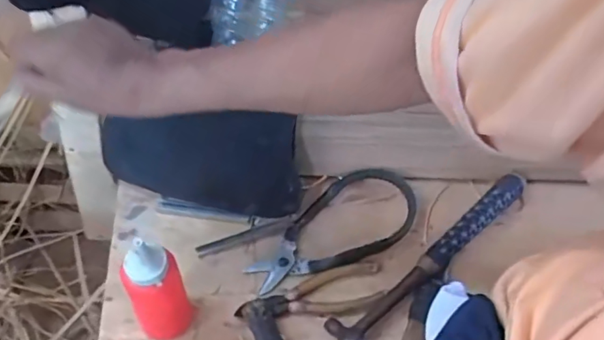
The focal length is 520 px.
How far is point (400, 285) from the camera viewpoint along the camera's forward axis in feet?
1.915

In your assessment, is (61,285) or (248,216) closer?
(248,216)

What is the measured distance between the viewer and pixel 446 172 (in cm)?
66.9

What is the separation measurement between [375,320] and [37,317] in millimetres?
574

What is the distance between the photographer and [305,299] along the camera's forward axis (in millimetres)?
568

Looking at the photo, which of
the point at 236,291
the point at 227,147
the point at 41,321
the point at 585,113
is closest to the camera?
the point at 585,113

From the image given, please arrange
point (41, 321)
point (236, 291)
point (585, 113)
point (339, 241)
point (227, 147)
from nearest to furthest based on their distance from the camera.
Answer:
point (585, 113) → point (227, 147) → point (236, 291) → point (339, 241) → point (41, 321)

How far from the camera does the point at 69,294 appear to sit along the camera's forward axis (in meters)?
0.828

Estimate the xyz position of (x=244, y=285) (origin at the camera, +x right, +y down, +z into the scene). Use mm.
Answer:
(-65, 130, 575)

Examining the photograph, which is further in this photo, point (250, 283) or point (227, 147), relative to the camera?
point (250, 283)

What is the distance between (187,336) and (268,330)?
88 mm

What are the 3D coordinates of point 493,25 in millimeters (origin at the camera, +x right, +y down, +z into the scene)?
(106, -81, 305)

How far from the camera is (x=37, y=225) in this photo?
3.108ft

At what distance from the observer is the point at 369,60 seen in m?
0.370

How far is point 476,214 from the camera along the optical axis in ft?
2.063

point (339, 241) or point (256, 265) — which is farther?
point (339, 241)

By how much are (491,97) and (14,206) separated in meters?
0.935

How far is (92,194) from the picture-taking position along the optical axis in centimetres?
70.3

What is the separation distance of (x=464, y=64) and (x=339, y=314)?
0.331 metres

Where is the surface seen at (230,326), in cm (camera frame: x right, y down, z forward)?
(-7.8, 17.0, 55.0)

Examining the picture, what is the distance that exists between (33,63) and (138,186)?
0.263 meters

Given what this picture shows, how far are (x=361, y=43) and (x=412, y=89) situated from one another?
0.160 ft

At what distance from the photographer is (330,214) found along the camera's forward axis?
0.647m
